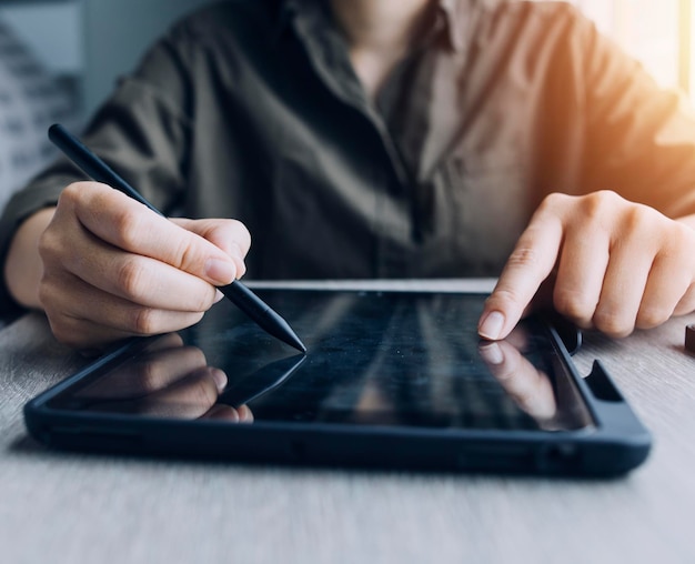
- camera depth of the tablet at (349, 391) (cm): 39.6
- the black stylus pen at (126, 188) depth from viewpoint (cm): 48.2
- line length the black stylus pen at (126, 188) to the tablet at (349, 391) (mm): 164
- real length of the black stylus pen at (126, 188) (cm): 16.1
